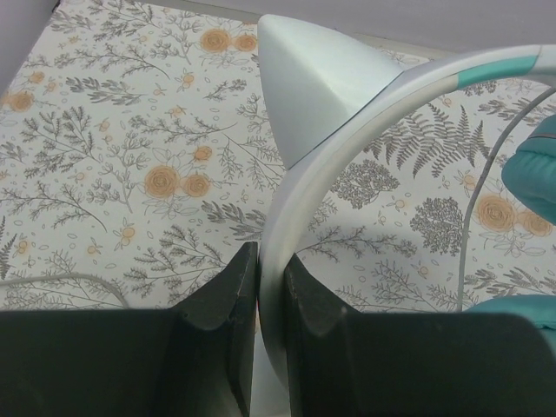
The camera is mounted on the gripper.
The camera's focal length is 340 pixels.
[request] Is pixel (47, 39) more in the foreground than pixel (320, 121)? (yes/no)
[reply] No.
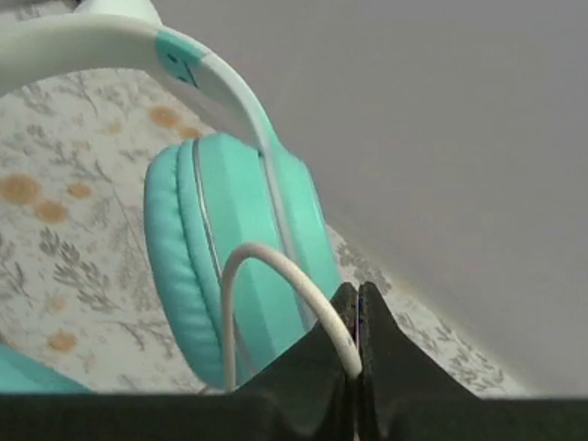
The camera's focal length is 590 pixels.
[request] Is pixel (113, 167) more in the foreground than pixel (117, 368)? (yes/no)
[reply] No.
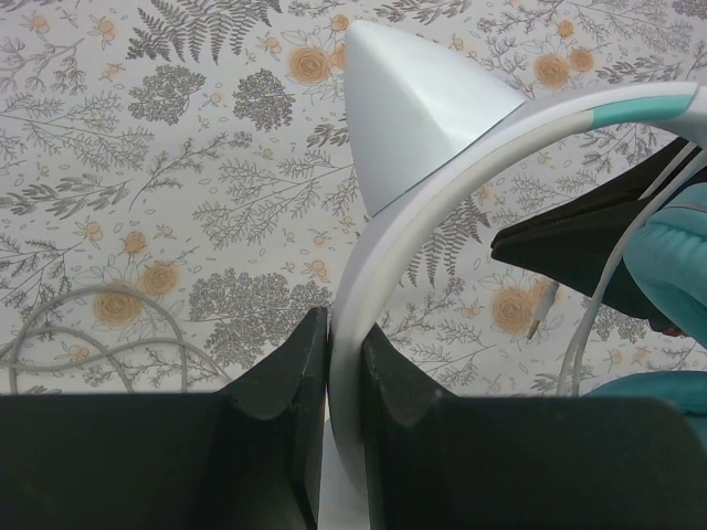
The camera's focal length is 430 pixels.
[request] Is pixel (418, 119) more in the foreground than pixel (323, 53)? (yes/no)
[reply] Yes.
